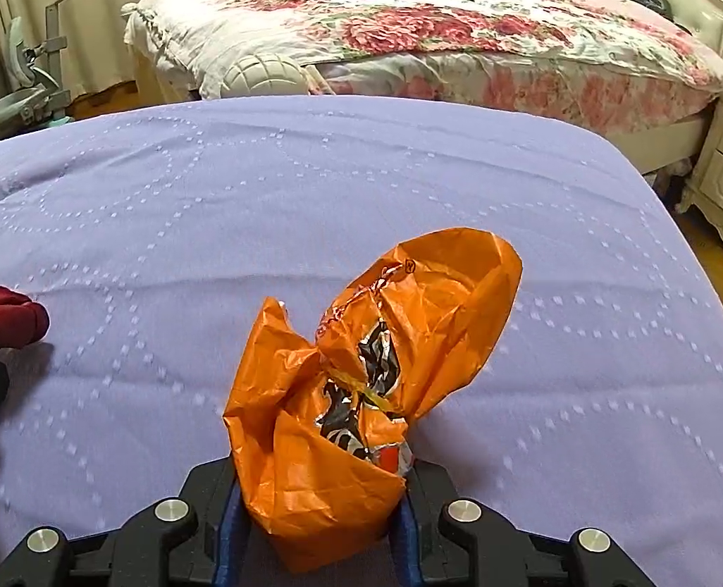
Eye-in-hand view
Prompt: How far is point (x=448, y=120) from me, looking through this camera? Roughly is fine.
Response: 11 inches

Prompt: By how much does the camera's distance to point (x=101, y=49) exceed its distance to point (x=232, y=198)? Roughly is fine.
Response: 68 inches

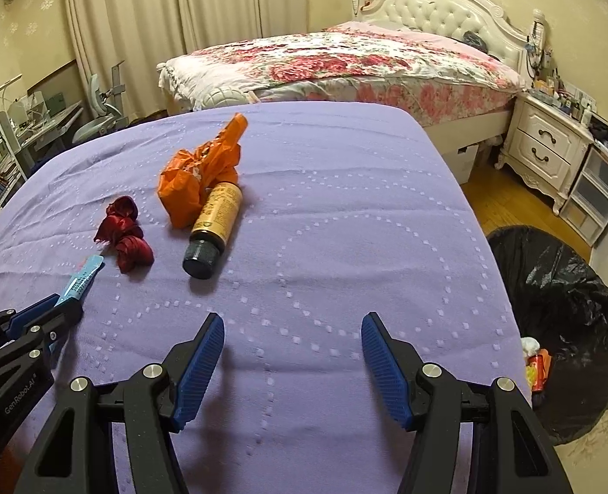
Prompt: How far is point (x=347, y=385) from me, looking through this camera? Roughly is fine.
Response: 4 inches

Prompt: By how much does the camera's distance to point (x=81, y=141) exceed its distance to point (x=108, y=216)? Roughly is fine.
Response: 50 inches

